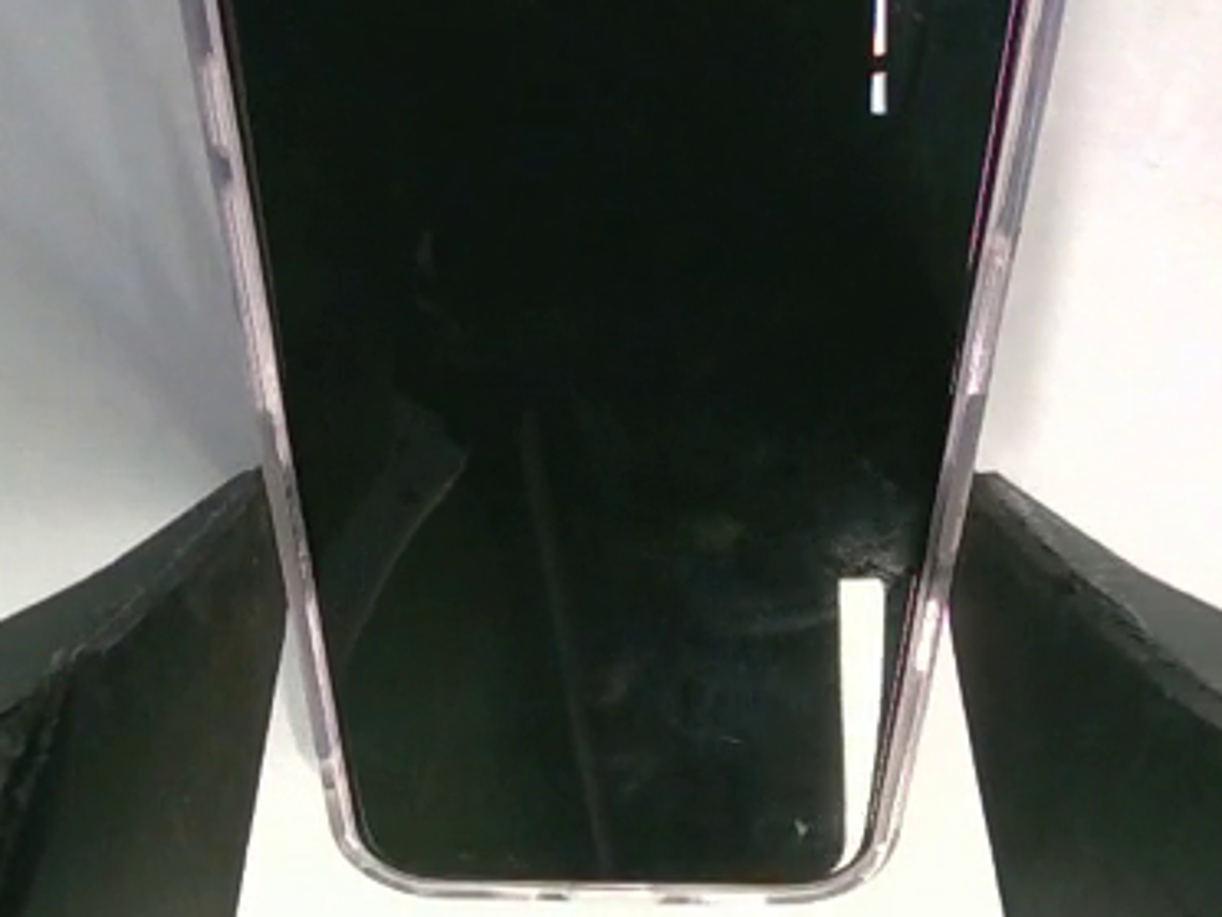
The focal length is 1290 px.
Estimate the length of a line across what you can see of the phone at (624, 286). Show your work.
Actual span ≈ 7.5 cm
Endpoints: (237, 281), (999, 292)
Apparent span = √((999 − 237)² + (292 − 281)²) = 762 px
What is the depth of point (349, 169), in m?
0.119
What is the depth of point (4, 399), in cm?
14.1
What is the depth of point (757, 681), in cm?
15.1
